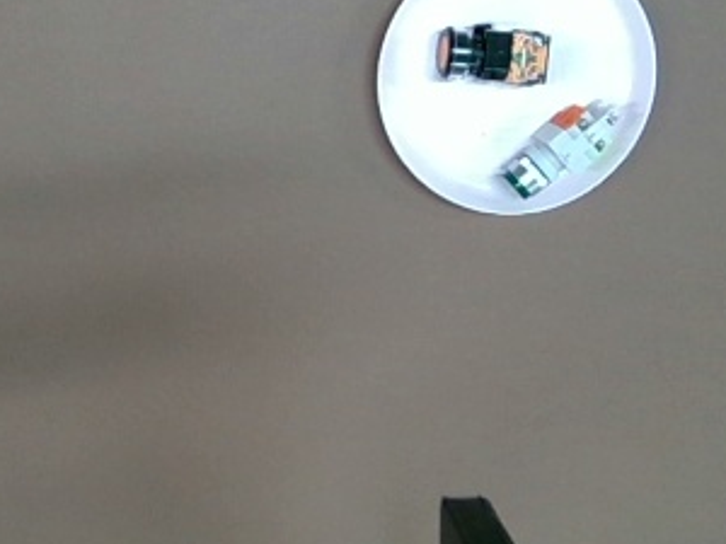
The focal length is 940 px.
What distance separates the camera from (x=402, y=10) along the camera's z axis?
0.616 metres

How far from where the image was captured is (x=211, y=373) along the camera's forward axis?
0.688 metres

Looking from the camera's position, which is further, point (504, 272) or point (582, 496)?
point (582, 496)

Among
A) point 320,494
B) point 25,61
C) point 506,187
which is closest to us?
point 25,61

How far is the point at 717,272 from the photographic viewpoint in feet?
2.324

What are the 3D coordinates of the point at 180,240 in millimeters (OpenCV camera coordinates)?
(-130, -22, 657)

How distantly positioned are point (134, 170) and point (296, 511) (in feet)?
0.938

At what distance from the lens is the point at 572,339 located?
711mm

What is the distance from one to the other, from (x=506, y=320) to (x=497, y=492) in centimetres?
13.5

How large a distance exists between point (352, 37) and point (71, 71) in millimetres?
194

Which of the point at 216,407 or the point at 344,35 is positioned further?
the point at 216,407

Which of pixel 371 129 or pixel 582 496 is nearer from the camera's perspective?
pixel 371 129

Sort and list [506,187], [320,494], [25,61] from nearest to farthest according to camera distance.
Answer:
[25,61]
[506,187]
[320,494]

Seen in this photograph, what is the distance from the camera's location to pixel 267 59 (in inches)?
24.76

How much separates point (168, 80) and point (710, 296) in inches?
16.32

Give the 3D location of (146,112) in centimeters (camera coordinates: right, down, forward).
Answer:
(-15.0, -11.0, 62.9)

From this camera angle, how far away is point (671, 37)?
65.7 centimetres

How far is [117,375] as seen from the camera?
68.0 centimetres

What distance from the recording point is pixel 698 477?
754mm

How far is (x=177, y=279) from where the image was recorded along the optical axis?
66.5 cm

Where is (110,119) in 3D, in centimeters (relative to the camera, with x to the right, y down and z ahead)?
(-17.5, -10.5, 62.7)

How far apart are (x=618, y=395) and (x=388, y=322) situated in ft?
0.584

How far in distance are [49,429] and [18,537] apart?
9.5 centimetres
